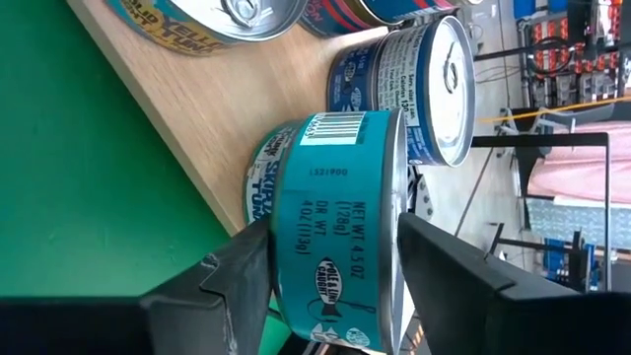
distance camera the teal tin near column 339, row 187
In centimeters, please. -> 9.5
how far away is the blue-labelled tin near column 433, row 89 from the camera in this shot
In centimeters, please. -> 16.5
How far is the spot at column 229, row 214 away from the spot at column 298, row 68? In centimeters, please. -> 9.0
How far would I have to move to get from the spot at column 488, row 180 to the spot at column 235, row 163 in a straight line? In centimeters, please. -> 428.0
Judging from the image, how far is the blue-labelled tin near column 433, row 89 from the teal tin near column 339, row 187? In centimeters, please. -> 10.1
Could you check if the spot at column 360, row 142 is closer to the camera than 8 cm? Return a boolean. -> False
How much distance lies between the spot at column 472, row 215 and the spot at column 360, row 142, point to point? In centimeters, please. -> 376.2
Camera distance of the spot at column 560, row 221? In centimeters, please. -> 466.9
